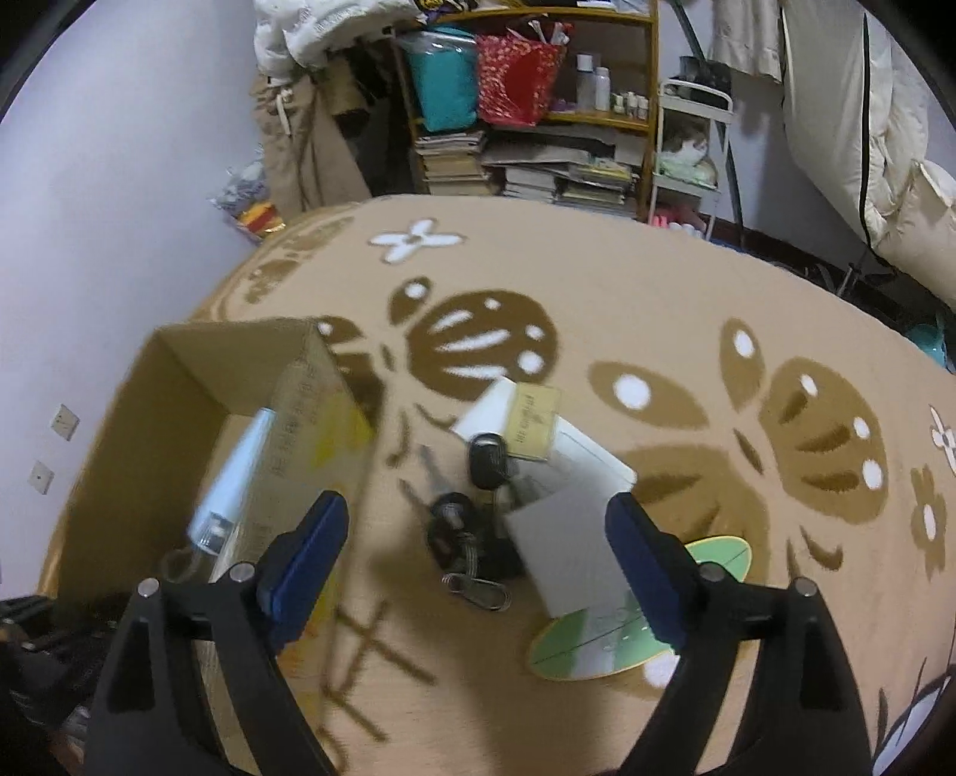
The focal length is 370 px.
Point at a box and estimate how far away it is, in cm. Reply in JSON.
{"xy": [180, 370], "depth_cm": 19.7}
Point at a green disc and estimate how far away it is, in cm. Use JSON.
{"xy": [598, 651], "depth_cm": 15.4}
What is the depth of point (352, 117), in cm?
83.0
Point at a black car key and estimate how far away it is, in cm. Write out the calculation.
Pixel: (489, 460)
Edge pixels: (488, 433), (488, 490)
Span in pixels = 490 - 433 = 57 px
Physical span: about 3.2 cm
Distance = focal length * physical span / span in pixels = 370 * 3.2 / 57 = 20.8 cm
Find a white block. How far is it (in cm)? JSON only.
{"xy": [568, 550], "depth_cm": 16.2}
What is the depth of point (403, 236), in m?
0.384
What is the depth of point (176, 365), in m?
0.193
